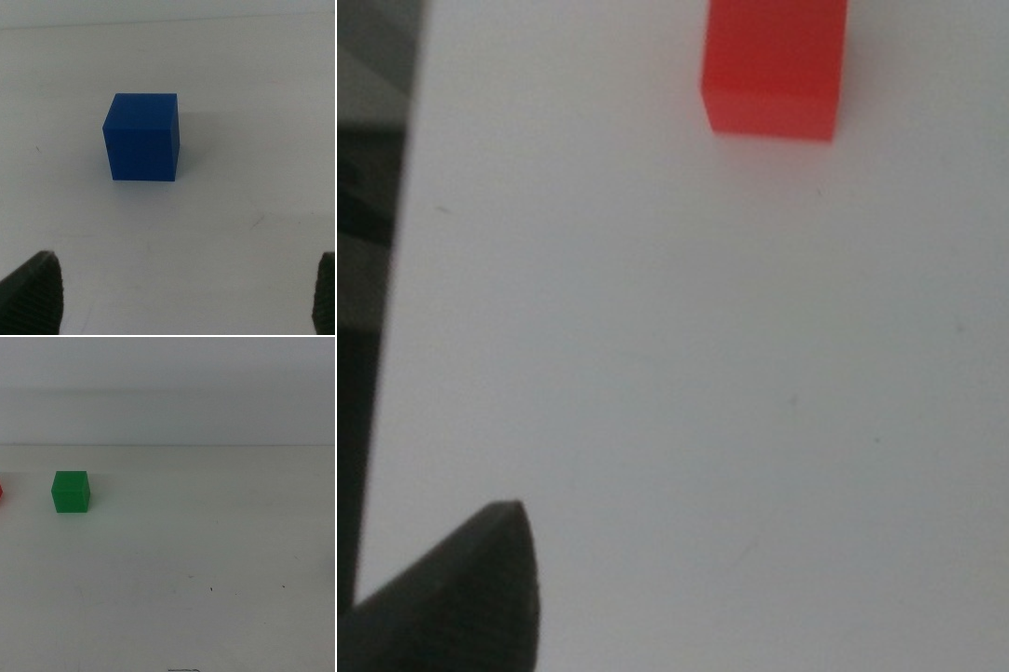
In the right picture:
What's the depth of the red cube @ 772,70 in this frame? Measure in inches. Roughly is fine.
=> roughly 11in
how much sideways and how much vertical for the gripper to target the red cube @ 772,70
Measure in inches. Roughly is fine.
=> left by 0in / up by 2in
